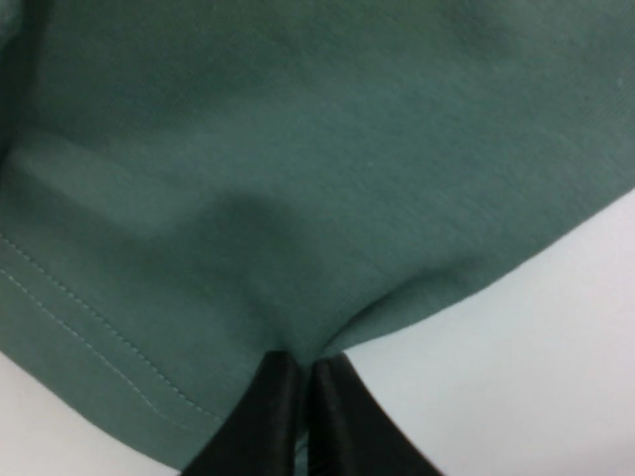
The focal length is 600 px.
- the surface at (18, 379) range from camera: 6.4 in
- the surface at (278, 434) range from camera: 3.3 in
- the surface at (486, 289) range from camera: 5.3 in
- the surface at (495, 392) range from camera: 5.9 in
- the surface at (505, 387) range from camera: 5.8 in
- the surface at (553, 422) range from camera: 6.0 in
